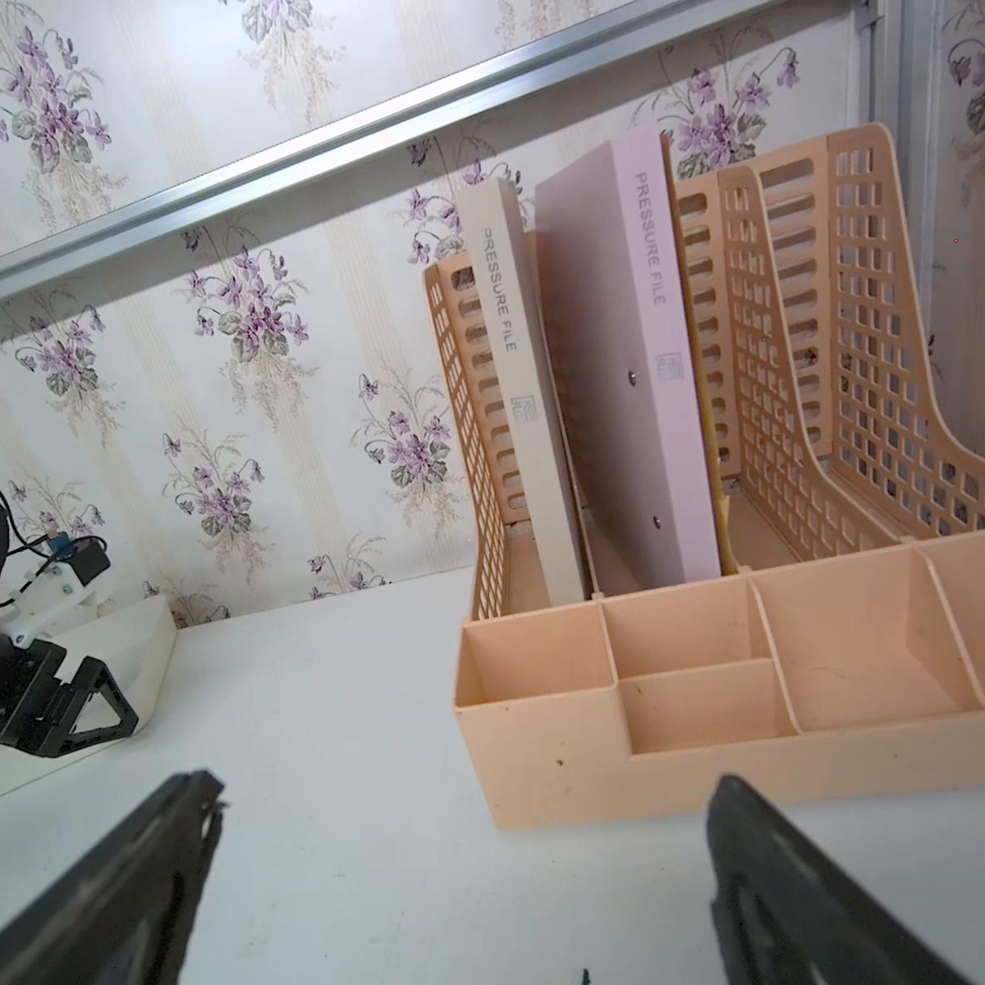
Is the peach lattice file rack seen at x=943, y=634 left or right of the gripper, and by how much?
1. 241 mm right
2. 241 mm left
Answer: 1. 241 mm right
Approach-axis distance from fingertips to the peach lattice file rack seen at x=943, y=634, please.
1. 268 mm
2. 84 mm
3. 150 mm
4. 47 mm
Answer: 3. 150 mm
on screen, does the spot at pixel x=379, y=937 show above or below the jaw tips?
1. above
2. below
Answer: 2. below
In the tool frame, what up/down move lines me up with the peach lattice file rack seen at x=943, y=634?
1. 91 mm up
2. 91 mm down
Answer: 2. 91 mm down
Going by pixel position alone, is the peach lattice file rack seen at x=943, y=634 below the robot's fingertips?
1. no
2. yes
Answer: 1. no
